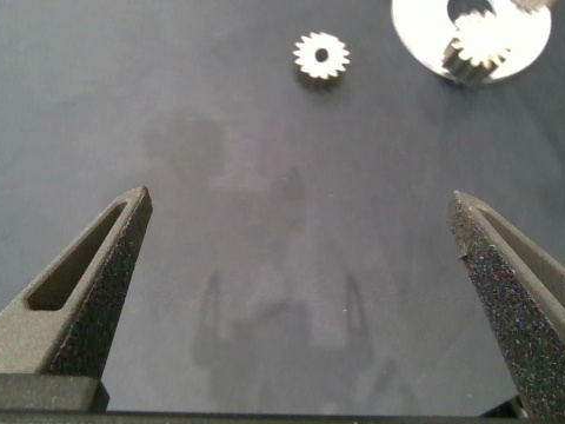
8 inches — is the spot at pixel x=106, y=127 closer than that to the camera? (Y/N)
N.

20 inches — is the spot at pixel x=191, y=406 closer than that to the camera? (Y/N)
Y.

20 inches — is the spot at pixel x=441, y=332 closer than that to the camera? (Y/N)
Y.

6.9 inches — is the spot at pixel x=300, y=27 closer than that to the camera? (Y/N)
N.

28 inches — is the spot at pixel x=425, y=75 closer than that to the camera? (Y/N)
Y.

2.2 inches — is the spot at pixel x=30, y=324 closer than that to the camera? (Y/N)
N.

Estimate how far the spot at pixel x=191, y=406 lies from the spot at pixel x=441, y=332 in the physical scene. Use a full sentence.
distance from the spot at pixel x=441, y=332 to the spot at pixel x=191, y=406 is roughly 8 inches

